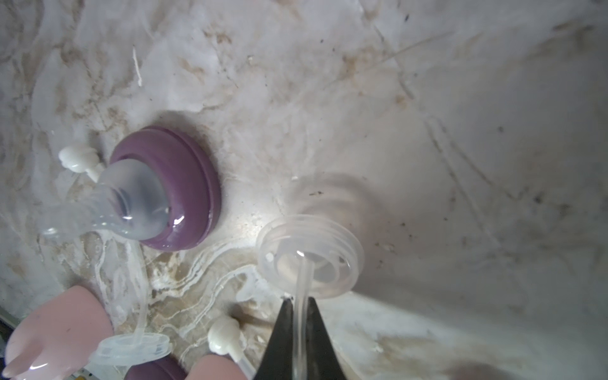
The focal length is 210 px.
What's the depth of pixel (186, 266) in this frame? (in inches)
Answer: 5.7 in
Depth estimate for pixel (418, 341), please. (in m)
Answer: 0.099 m
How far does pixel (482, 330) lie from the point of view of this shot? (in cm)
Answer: 8.8 cm
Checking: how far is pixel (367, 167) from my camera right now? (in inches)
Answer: 3.5 in
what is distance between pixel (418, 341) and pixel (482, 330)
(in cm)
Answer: 2.6 cm
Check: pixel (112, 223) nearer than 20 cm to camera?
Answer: yes
